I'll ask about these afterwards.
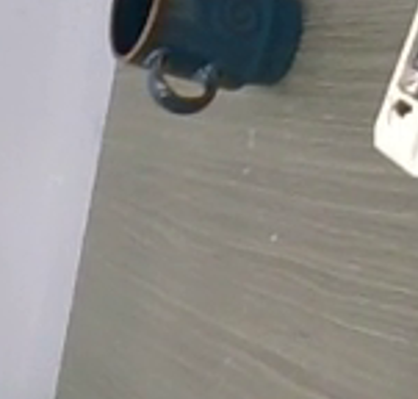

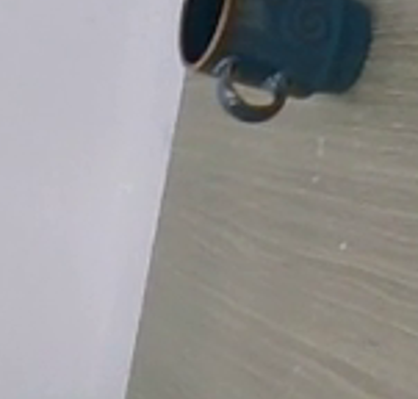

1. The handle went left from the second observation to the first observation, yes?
yes
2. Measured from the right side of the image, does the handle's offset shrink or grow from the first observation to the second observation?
shrink
